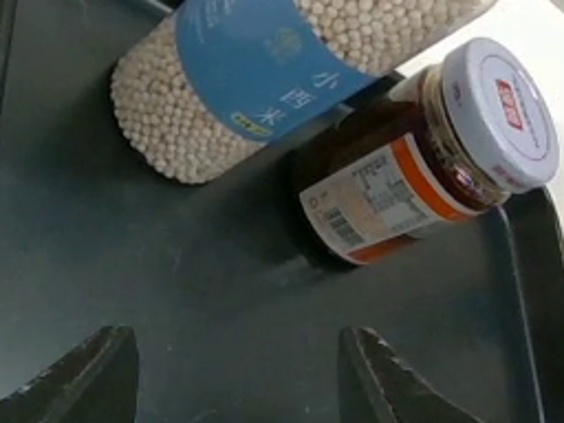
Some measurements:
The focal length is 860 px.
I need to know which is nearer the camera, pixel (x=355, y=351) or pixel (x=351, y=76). pixel (x=355, y=351)
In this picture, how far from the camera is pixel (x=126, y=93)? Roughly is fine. around 31 cm
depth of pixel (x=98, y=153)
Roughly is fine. around 30 cm
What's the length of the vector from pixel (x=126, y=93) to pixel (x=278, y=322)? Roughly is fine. around 10 cm
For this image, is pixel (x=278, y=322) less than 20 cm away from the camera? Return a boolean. false
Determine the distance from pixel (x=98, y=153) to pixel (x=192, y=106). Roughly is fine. around 4 cm
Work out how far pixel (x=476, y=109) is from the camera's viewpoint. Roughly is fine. around 31 cm
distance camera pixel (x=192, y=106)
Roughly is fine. around 29 cm
